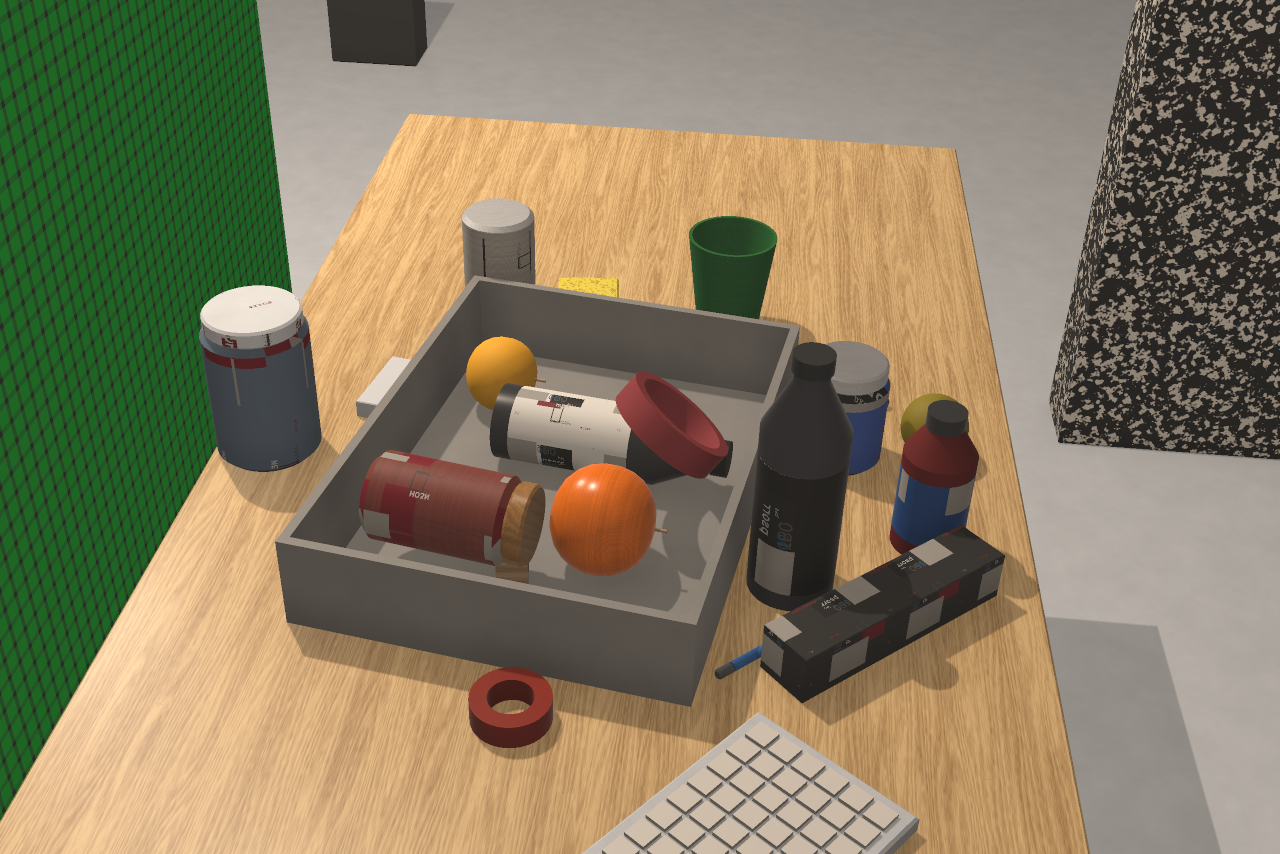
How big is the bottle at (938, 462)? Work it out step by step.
True size ~ 11.1 cm
Edges: (926, 541), (949, 400)
Apparent size = sqrt((949 - 926)**2 + (541 - 400)**2) = 143 px
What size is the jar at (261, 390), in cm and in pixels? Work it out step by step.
True size ~ 15.0 cm
Edges: (247, 286), (273, 470)
Apparent size = sqrt((273 - 247)**2 + (470 - 286)**2) = 186 px
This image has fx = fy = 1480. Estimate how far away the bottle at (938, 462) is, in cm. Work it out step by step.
Depth = focal length * true size / apparent size = 1480 * 11.1 / 143 = 114.9 cm
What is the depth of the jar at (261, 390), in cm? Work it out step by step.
Depth = focal length * true size / apparent size = 1480 * 15.0 / 186 = 119.4 cm
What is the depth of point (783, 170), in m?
1.73
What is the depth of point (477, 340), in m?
1.36
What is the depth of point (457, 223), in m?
1.59
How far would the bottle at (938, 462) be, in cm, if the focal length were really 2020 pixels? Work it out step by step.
Depth = focal length * true size / apparent size = 2020 * 11.1 / 143 = 156.8 cm
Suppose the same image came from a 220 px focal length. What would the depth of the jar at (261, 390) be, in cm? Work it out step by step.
Depth = focal length * true size / apparent size = 220 * 15.0 / 186 = 17.7 cm
